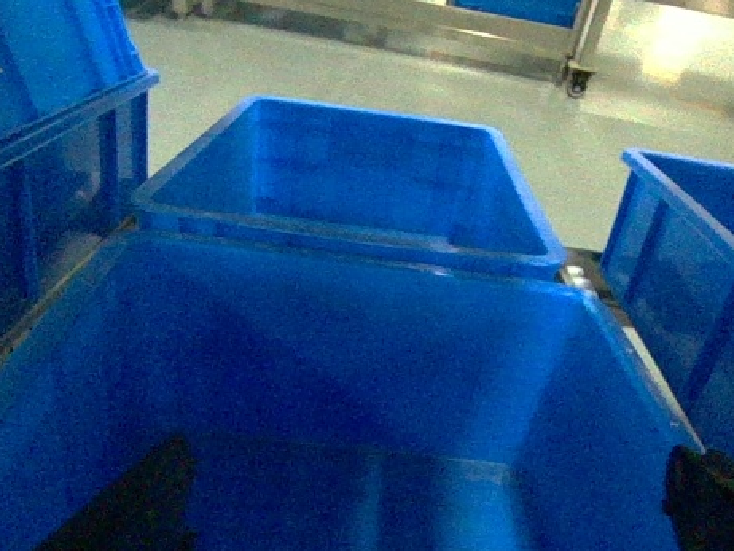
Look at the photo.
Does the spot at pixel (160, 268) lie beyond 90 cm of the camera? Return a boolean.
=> false
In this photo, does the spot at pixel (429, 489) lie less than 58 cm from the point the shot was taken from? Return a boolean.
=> true
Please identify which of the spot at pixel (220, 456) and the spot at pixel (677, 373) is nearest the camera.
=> the spot at pixel (220, 456)
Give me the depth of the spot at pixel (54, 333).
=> approx. 30.9 cm
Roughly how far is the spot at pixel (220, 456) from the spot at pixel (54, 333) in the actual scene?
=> approx. 18.6 cm
